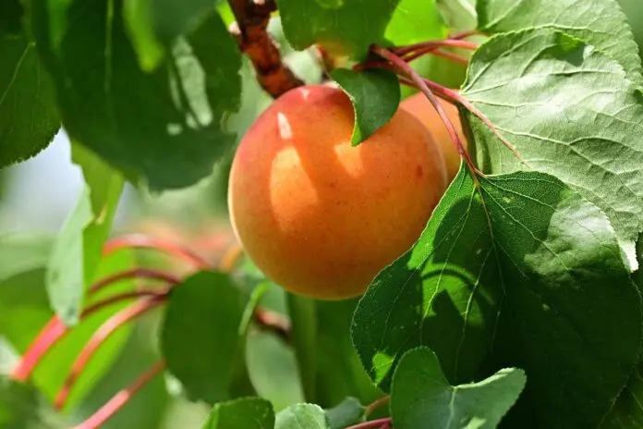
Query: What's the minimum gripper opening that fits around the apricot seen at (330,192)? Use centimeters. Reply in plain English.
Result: Probably around 4.6 centimetres.
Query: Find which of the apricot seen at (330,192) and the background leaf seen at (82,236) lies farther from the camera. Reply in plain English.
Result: The farther one is the background leaf.
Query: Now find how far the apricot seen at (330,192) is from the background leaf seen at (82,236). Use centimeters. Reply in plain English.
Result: Straight line: 9.0 centimetres.
